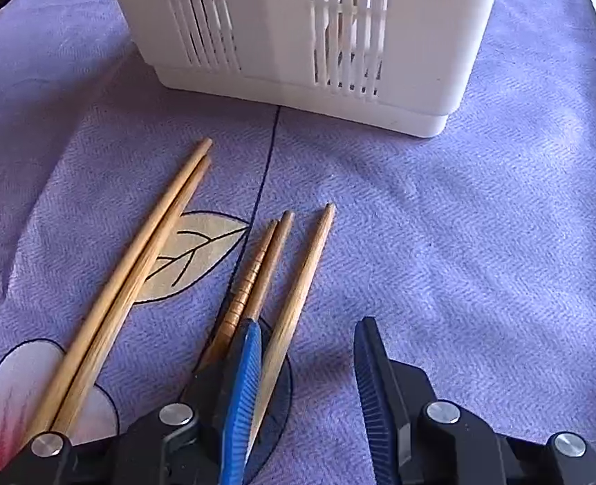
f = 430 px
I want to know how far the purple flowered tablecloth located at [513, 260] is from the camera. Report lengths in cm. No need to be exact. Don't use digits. fourteen centimetres
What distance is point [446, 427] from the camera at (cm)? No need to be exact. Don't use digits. seven centimetres
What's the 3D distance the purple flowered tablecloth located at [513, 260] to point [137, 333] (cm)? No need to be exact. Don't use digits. thirteen centimetres
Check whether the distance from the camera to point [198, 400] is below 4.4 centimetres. no
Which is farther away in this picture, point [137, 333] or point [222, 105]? point [222, 105]
